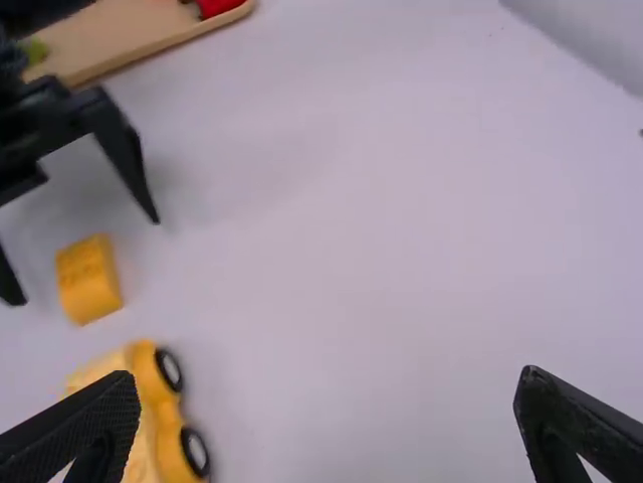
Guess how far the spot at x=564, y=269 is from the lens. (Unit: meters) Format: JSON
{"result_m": 0.250}
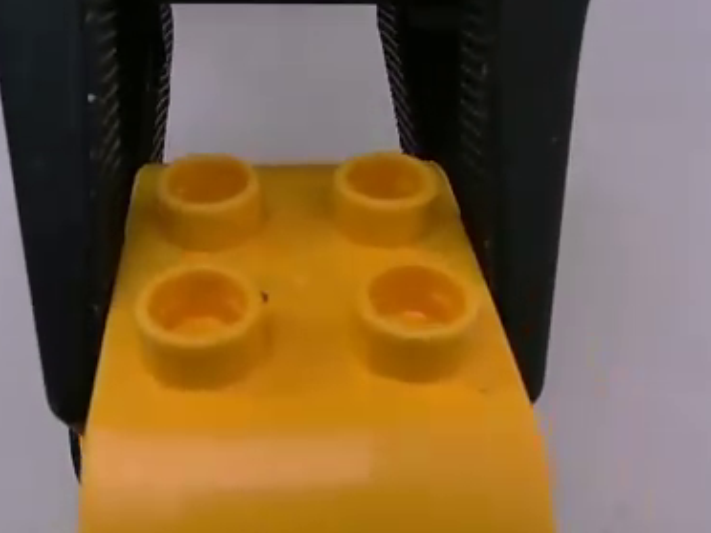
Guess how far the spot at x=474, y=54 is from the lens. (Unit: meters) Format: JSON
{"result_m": 0.070}
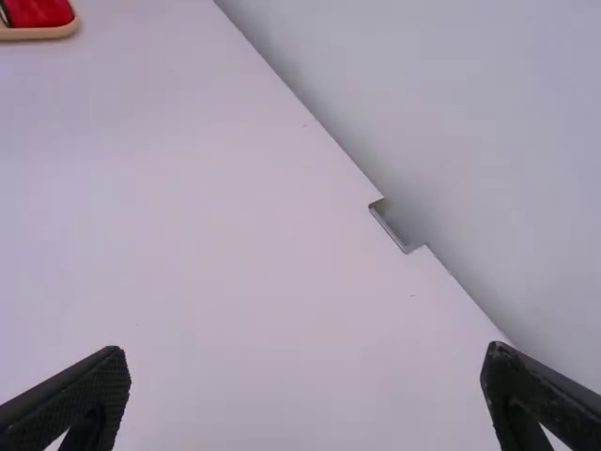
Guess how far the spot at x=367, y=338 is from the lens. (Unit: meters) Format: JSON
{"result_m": 0.299}
